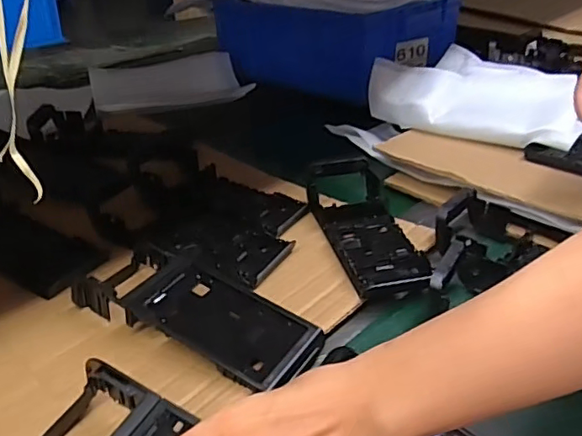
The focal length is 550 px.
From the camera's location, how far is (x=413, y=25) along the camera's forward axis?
951mm

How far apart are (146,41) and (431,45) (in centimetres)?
73.5

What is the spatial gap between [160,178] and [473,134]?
39.8cm

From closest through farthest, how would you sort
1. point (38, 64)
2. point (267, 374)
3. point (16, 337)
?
point (267, 374) < point (16, 337) < point (38, 64)

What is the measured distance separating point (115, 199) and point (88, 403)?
270mm

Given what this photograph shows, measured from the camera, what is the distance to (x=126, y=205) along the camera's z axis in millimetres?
584

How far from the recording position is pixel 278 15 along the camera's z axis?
3.512ft

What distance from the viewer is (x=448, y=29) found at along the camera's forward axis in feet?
3.43

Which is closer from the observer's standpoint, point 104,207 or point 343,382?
point 343,382

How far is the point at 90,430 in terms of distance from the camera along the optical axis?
363mm

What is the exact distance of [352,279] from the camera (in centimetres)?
49.3

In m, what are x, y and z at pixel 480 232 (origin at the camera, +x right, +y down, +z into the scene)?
(0.206, 0.016, 0.604)

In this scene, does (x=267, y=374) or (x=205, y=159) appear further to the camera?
(x=205, y=159)

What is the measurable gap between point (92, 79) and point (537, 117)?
2.321 feet

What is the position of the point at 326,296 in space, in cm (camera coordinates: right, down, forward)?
(3.1, 6.9, 48.2)

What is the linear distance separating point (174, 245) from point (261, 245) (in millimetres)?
88

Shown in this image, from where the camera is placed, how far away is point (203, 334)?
0.42 m

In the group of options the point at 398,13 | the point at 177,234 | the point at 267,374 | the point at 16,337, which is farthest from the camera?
the point at 398,13

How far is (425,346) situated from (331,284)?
253mm

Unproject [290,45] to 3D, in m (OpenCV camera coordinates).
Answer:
(-0.001, -0.333, 1.073)

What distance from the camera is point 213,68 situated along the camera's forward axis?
1.01 m

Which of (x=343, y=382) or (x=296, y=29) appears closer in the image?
(x=343, y=382)

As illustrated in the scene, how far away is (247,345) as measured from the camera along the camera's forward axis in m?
0.41
